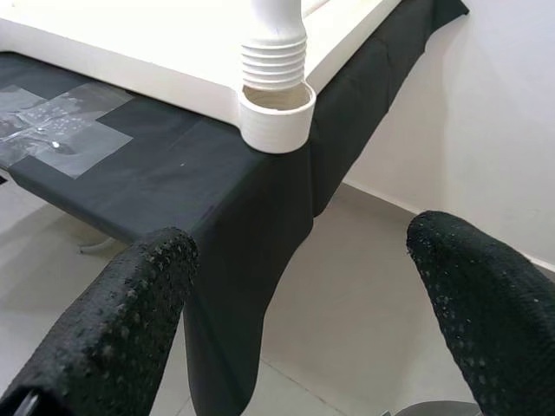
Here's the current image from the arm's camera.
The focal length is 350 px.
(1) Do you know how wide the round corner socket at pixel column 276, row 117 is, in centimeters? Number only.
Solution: 5.3
